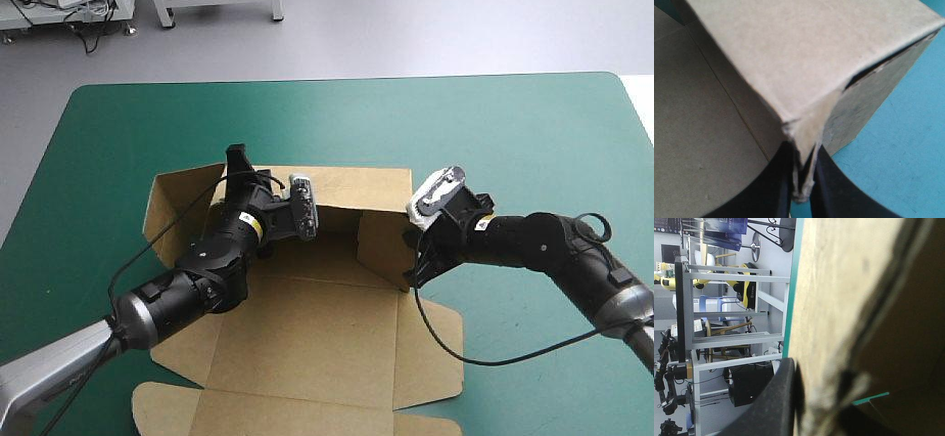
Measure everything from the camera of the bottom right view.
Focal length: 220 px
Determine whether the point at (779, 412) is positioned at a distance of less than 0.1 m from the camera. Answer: Yes.
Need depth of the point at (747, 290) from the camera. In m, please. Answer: Roughly 2.803 m.
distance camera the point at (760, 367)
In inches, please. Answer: Roughly 100.0 in.
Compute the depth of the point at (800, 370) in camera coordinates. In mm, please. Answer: Roughly 97 mm.
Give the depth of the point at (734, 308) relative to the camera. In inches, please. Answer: Roughly 138.2 in.
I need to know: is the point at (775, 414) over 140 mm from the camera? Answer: No.
